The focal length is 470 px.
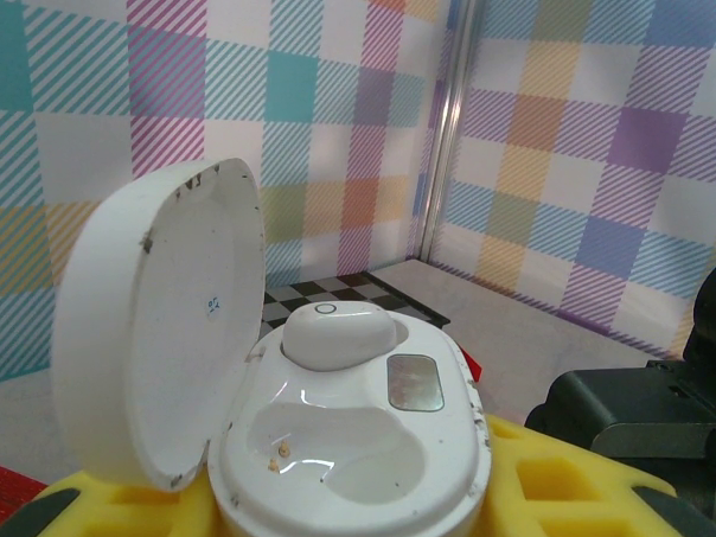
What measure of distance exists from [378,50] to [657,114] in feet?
1.42

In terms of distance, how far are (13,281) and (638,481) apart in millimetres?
538

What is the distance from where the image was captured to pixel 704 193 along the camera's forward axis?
68.1 cm

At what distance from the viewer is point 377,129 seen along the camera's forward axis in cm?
78.7

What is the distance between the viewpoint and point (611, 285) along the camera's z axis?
31.00 inches

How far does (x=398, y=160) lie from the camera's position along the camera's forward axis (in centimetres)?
86.0

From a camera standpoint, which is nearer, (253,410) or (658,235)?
(253,410)

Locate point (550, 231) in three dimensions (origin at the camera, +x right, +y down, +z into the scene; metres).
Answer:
(0.345, -0.066, 0.838)

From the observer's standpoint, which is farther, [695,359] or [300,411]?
[695,359]

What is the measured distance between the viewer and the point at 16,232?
1.429 ft

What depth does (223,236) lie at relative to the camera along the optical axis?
8.2 centimetres

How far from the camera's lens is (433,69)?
0.85 metres

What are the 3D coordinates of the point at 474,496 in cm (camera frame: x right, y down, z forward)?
(1.4, 2.8, 5.7)

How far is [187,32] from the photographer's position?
49.7 cm

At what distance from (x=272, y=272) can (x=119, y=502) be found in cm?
64.7

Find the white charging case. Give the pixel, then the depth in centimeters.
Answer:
(368,447), 6.2 centimeters

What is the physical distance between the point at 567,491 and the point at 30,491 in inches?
14.12

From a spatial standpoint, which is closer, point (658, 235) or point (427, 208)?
point (658, 235)
